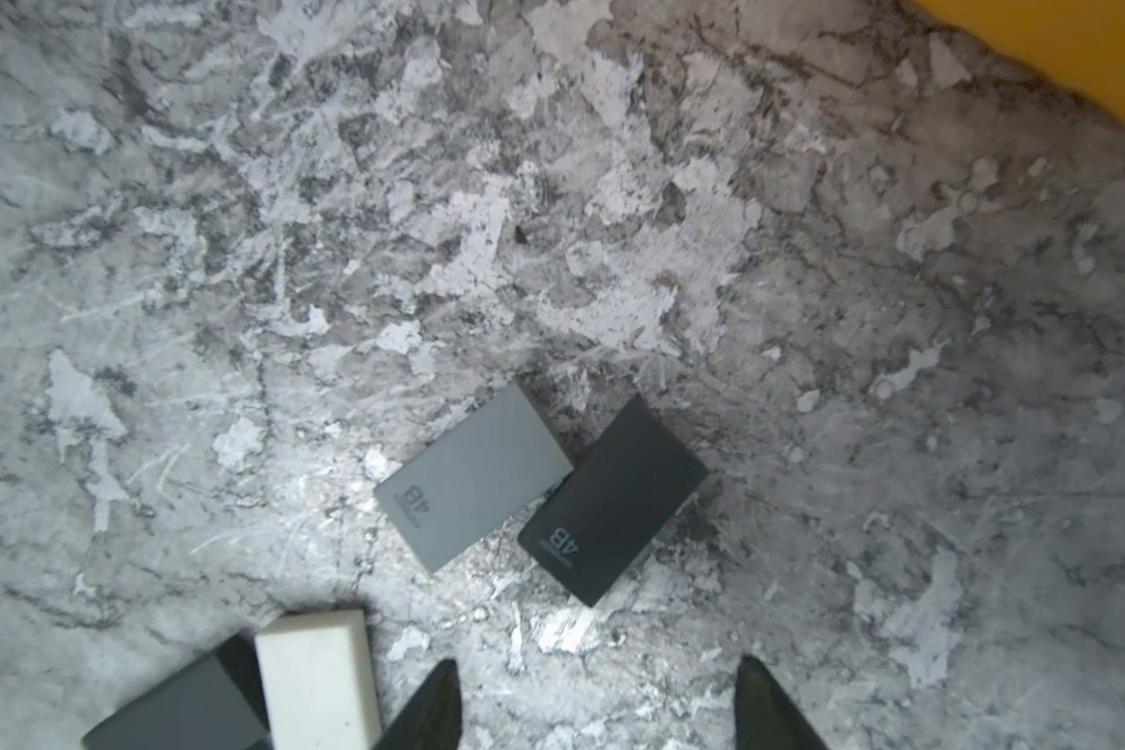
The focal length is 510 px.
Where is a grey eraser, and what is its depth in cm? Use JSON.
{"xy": [472, 478], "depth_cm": 12.6}
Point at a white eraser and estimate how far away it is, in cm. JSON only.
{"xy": [319, 701], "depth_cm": 13.3}
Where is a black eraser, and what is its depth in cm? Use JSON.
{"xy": [611, 504], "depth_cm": 12.6}
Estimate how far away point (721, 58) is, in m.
0.125
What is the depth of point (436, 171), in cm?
12.9
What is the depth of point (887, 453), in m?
0.133
